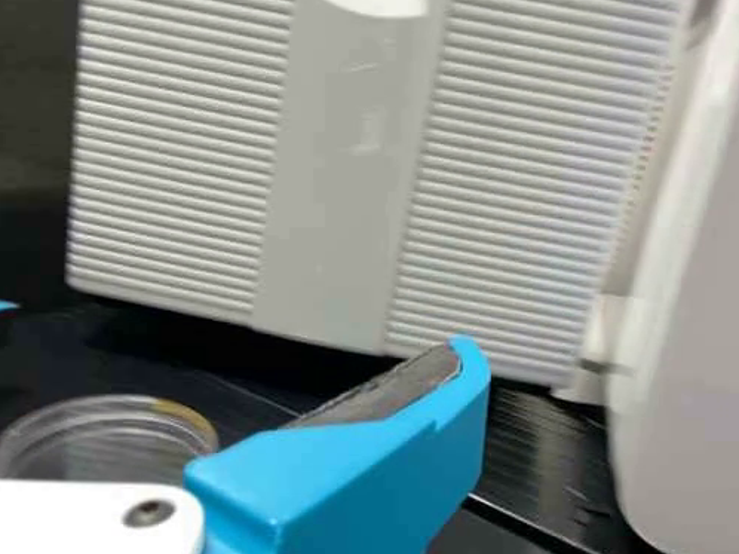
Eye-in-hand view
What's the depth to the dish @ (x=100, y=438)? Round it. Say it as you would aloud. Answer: Thirty-four centimetres
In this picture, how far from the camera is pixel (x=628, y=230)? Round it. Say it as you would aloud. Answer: Forty centimetres
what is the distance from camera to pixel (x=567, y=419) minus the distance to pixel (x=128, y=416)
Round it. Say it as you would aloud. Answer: Eight centimetres
